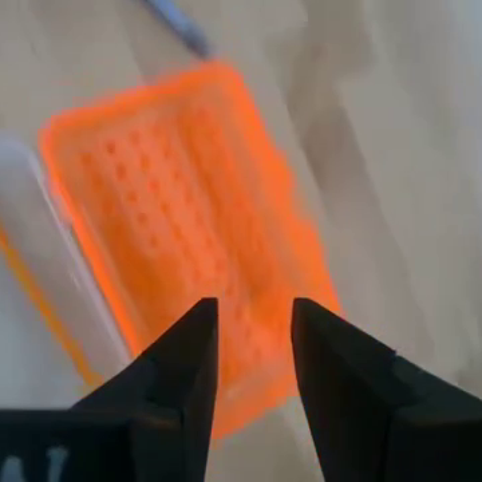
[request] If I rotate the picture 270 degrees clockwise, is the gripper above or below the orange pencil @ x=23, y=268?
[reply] above
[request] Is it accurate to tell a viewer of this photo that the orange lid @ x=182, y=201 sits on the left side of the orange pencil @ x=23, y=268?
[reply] no
